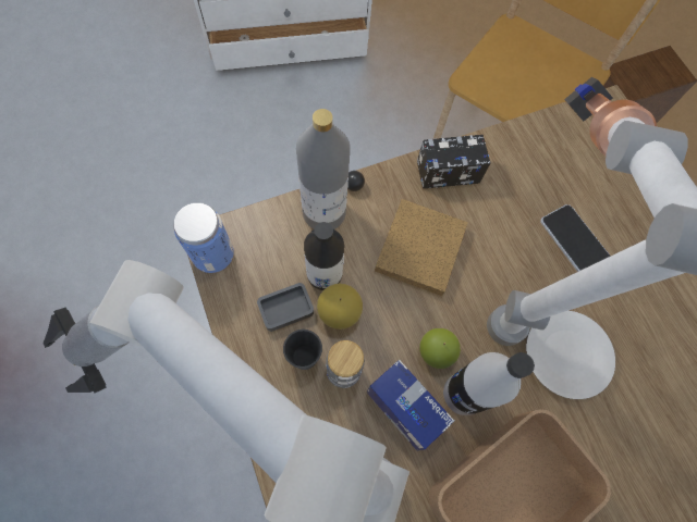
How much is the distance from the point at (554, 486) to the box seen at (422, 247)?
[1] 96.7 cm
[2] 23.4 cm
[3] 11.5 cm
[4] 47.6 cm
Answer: 4
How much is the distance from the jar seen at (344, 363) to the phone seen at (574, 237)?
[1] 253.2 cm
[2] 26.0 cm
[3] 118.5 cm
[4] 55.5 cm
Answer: 4
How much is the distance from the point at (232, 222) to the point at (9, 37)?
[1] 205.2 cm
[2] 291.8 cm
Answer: 1
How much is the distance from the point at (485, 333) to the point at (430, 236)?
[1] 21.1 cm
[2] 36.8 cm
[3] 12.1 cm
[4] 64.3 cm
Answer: 1
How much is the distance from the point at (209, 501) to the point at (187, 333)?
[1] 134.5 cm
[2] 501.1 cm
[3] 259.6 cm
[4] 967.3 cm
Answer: 1
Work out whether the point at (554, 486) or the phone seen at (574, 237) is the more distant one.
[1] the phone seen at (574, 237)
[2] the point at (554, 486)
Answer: 1
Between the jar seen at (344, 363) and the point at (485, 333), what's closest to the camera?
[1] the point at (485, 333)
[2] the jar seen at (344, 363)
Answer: 2
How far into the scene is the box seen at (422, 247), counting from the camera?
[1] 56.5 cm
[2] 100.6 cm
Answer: 2
